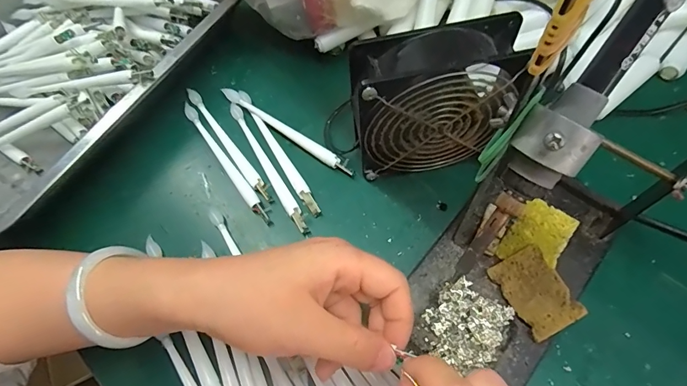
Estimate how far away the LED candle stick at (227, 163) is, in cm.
35.1
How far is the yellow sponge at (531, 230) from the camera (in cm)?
28.4
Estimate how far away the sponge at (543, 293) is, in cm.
26.5
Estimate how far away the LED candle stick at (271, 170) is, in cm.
34.4
